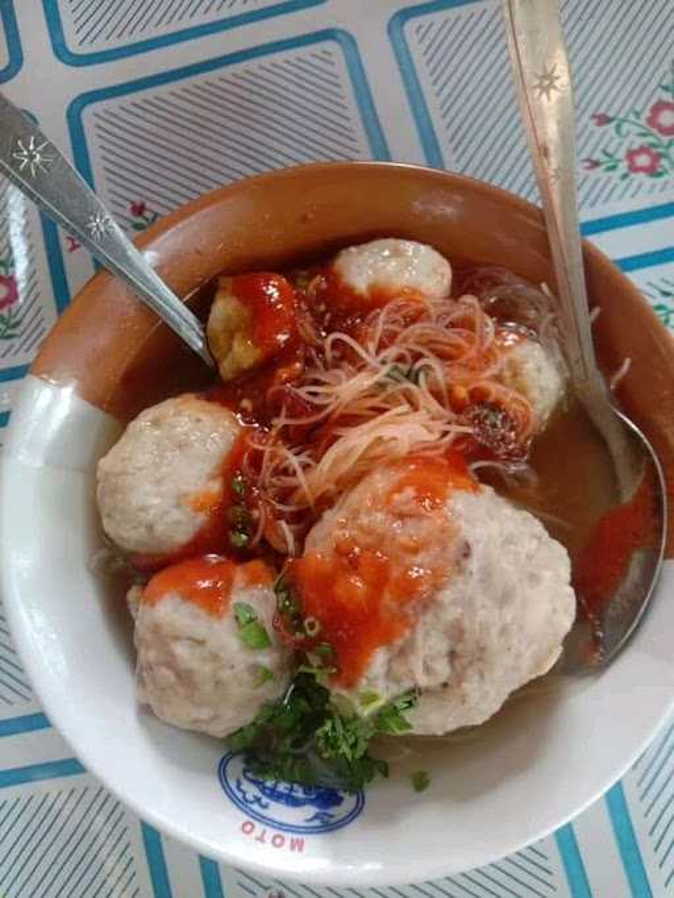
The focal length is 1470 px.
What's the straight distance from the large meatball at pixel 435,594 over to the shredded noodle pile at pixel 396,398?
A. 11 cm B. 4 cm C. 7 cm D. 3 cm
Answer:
C. 7 cm
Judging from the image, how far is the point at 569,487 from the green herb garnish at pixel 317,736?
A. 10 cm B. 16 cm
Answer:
A. 10 cm
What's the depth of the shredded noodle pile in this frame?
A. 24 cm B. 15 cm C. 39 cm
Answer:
C. 39 cm
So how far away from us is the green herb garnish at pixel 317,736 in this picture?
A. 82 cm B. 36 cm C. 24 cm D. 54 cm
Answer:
B. 36 cm
